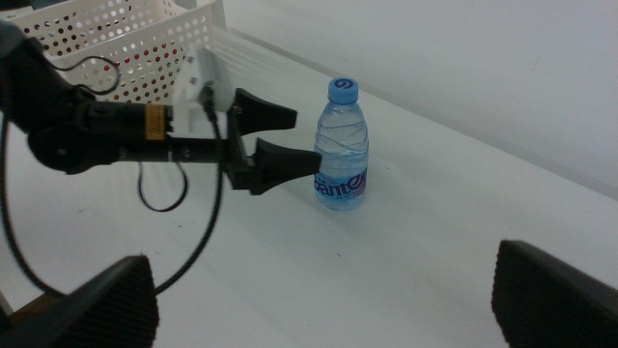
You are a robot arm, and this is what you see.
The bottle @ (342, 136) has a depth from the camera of 47.3 centimetres.
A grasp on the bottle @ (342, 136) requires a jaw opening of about 6.0 centimetres.
